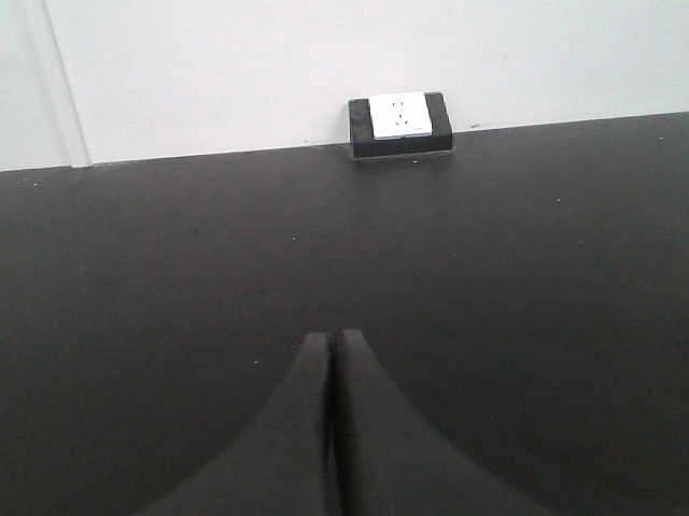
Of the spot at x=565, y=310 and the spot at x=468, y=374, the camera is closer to the spot at x=468, y=374.
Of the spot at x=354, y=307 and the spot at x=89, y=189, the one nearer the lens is the spot at x=354, y=307.
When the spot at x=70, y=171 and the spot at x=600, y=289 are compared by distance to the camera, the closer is the spot at x=600, y=289.
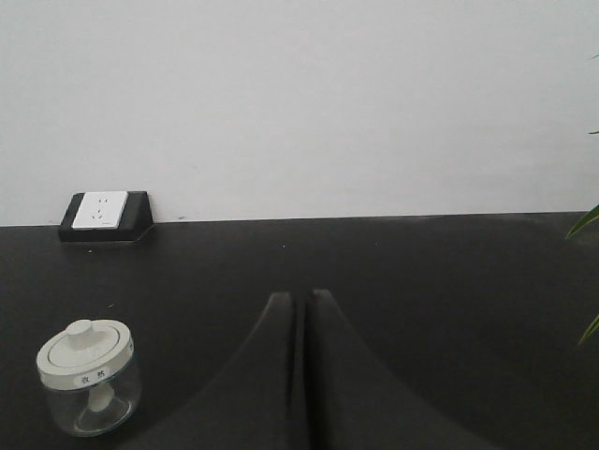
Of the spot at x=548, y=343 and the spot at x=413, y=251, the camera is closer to the spot at x=548, y=343.
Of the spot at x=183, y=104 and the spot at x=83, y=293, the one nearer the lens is the spot at x=83, y=293.
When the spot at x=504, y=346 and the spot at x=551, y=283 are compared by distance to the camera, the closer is the spot at x=504, y=346.
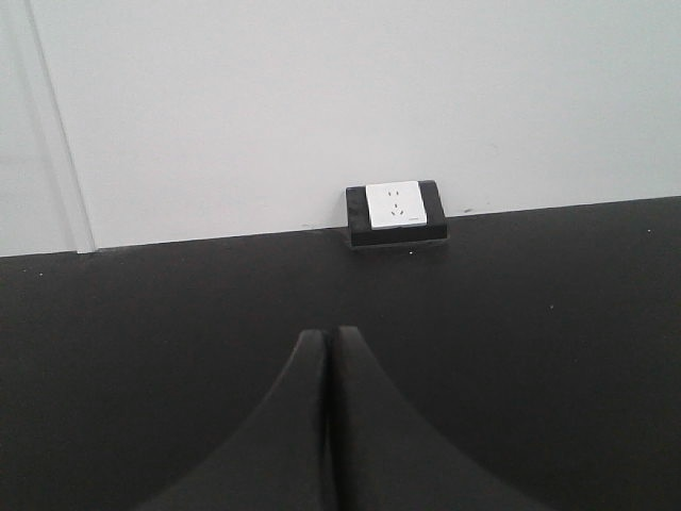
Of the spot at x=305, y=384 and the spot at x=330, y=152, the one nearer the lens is the spot at x=305, y=384.
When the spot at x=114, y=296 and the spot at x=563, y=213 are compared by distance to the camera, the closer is the spot at x=114, y=296.
